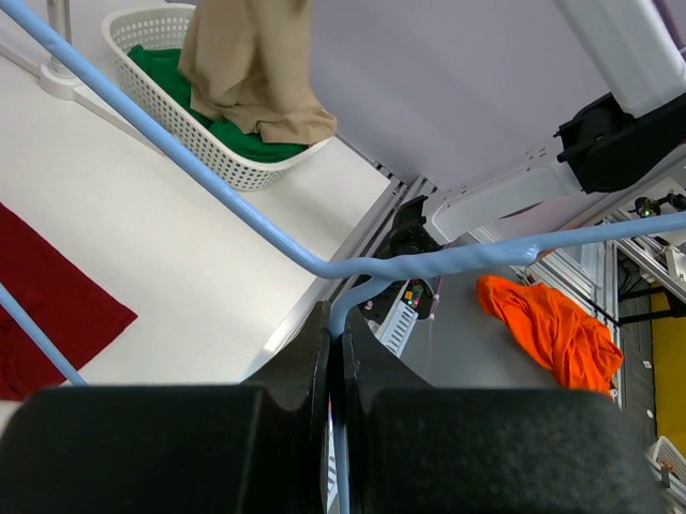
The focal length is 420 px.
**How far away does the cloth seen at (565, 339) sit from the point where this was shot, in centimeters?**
74.0 cm

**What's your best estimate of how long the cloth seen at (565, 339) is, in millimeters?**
247 mm

